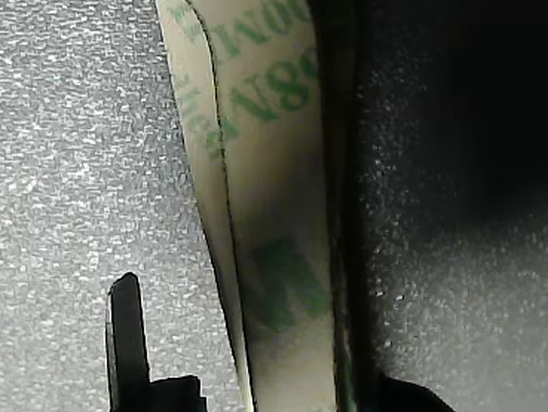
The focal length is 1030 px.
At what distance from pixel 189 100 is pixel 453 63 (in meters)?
0.035

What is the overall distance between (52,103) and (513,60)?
0.060 metres

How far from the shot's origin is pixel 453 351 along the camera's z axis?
6.00 inches

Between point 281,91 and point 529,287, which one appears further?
point 529,287

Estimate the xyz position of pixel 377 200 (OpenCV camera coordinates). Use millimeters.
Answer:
(14, -1, 139)

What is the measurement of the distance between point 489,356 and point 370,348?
1.9 cm

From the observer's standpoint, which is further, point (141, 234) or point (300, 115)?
point (141, 234)

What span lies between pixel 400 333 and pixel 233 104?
59 mm

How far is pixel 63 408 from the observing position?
160 mm

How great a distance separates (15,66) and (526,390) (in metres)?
0.092

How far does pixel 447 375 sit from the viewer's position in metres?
0.155

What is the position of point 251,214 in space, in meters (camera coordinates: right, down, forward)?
(-0.002, 0.001, 0.112)

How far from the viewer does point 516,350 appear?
0.152 metres

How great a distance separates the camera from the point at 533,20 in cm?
12.5

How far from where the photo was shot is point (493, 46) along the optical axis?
127 mm

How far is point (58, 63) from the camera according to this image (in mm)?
130

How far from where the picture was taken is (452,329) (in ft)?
0.493

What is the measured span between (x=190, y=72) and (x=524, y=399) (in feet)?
0.260

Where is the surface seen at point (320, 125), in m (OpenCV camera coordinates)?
(0.005, -0.008, 0.106)

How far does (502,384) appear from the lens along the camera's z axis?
156 mm
